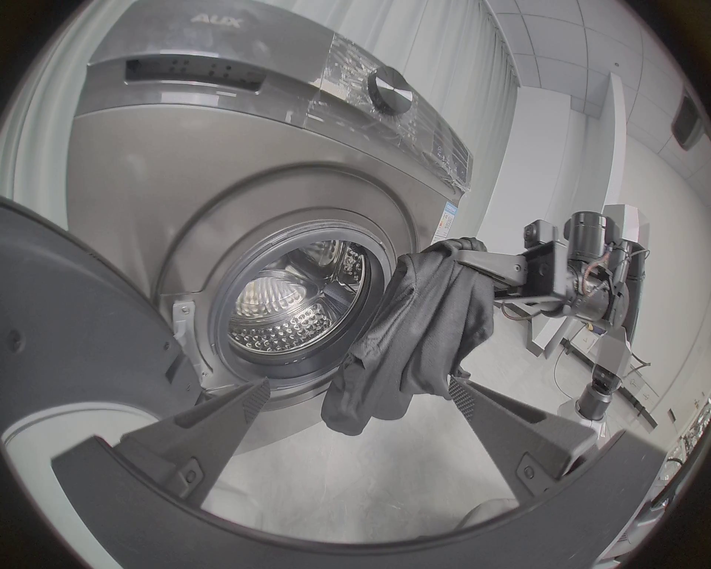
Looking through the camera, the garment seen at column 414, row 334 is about 165mm away.
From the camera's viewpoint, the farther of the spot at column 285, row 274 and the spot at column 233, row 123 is the spot at column 285, row 274.
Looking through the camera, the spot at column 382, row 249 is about 310mm away.
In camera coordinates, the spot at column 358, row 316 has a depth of 451mm.
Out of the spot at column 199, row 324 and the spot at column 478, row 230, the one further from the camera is the spot at column 478, row 230.
